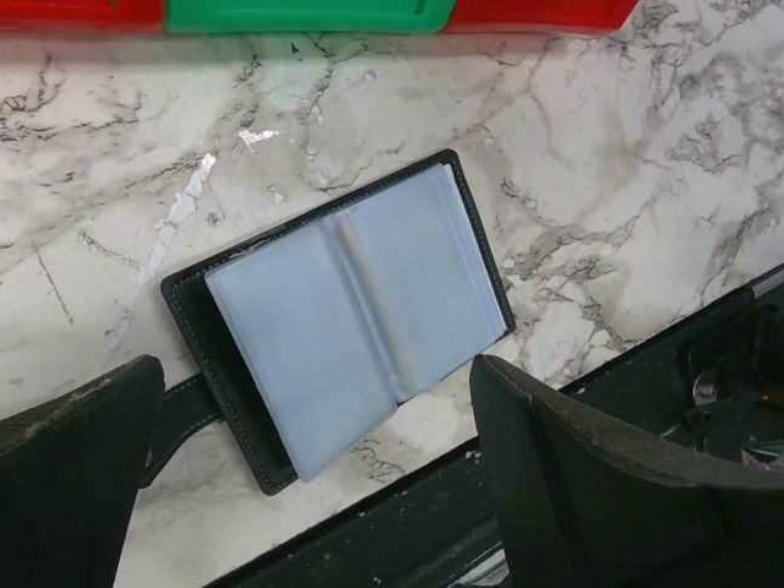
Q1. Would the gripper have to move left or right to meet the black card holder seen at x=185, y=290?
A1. That's left.

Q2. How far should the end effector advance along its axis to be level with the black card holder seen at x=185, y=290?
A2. 0.055 m along the approach axis.

